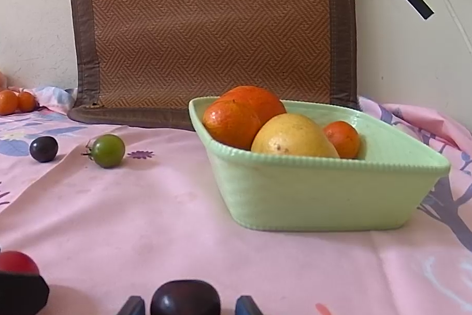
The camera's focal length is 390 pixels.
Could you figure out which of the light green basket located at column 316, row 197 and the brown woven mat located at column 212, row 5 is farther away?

the brown woven mat

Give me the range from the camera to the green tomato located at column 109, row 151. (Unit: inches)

12.3 inches

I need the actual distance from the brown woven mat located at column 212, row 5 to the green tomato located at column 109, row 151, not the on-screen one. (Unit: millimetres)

274 millimetres

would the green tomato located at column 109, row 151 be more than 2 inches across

no

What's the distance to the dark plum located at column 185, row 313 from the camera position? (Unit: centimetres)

14.8 centimetres

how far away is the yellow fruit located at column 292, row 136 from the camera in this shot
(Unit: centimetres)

22.1 centimetres

